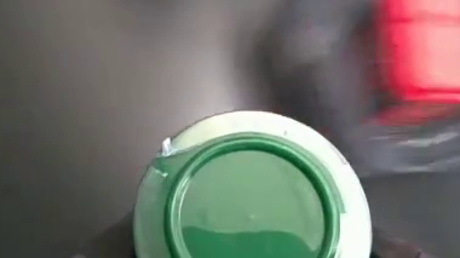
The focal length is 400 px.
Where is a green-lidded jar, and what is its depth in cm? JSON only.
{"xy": [252, 233], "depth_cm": 7.2}
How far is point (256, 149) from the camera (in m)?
0.078
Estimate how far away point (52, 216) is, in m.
0.222
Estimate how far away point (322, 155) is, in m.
0.078
